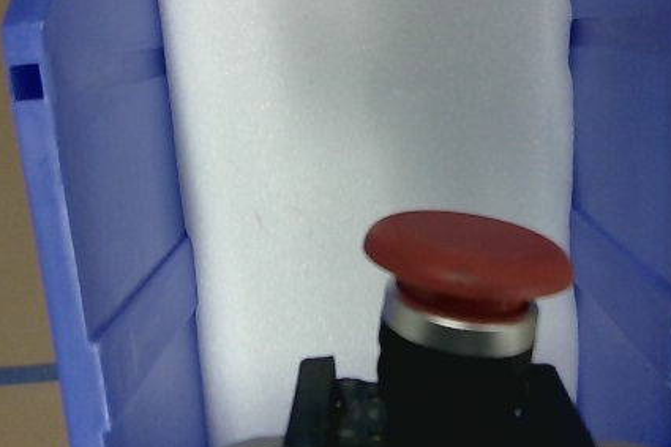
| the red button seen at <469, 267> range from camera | 12.6 centimetres |
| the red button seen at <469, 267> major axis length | 3.7 centimetres |
